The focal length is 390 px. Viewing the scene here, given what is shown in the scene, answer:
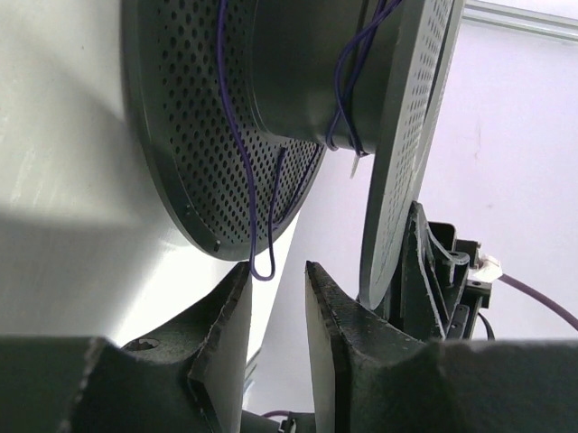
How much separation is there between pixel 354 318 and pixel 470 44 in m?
0.836

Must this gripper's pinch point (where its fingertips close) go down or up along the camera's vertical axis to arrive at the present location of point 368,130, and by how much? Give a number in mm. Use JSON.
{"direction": "up", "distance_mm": 56}

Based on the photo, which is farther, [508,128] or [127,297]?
[508,128]

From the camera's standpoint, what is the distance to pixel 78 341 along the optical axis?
0.032 m

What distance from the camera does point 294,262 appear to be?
71.2cm

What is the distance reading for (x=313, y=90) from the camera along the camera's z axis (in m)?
0.153

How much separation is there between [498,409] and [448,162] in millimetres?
761

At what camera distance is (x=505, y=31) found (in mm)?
763

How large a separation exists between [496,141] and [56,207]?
0.787 metres

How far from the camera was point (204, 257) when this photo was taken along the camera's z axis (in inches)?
8.27

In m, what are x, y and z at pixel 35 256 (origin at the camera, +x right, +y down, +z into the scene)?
(-0.058, 0.009, 0.087)

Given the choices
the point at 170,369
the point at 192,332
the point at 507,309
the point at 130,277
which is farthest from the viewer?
the point at 507,309

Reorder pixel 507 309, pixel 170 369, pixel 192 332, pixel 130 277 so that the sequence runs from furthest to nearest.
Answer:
1. pixel 507 309
2. pixel 130 277
3. pixel 192 332
4. pixel 170 369

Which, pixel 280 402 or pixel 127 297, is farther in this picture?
pixel 280 402

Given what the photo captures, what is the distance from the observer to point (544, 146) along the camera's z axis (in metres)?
0.720

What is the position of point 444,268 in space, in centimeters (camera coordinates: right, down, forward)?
(10.2, 3.5, 25.6)

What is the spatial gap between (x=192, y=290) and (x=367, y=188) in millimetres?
563

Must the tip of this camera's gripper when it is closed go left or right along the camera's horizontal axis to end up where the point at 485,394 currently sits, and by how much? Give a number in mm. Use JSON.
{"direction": "right", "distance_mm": 20}

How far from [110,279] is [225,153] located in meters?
0.062

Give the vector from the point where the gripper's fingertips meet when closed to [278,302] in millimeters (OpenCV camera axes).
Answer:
(-16, 136, 557)

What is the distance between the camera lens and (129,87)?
10.9 cm

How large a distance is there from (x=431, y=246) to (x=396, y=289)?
46 millimetres

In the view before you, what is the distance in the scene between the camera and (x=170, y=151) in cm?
11.8

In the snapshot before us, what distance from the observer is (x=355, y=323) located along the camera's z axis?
84 mm

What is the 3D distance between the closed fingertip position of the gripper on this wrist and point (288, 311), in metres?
0.573

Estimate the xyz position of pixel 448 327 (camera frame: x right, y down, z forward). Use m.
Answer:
(0.095, 0.068, 0.234)
